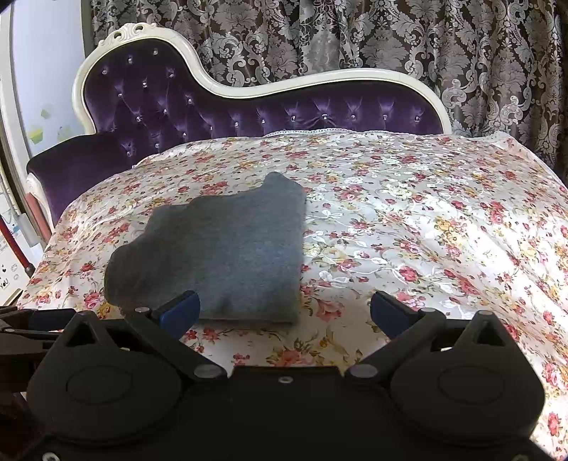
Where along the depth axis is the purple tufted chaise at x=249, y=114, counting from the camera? ~800 mm.
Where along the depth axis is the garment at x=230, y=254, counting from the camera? ~247 mm.
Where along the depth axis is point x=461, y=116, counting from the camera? ~669 mm.
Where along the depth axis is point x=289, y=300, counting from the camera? ~214 mm.
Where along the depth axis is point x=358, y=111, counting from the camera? ~714 mm.
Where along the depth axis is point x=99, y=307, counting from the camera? ~249 mm.
